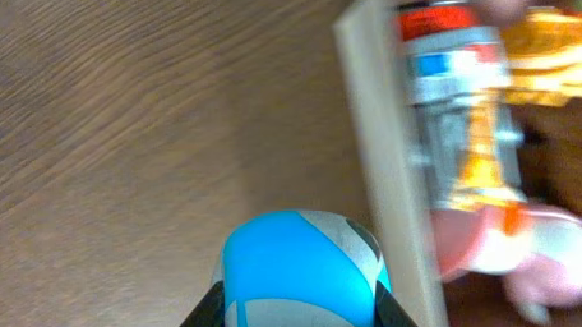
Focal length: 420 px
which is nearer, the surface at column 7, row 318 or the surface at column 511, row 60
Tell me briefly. Closer: the surface at column 511, row 60
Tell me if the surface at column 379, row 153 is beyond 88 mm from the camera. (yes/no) yes
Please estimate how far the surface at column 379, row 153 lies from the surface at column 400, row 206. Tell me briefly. Roughly 40 mm.
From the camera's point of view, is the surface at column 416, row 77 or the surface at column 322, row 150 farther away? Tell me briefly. The surface at column 322, row 150 is the farther one.
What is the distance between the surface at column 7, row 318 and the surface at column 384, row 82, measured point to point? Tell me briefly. They're about 267 mm apart.
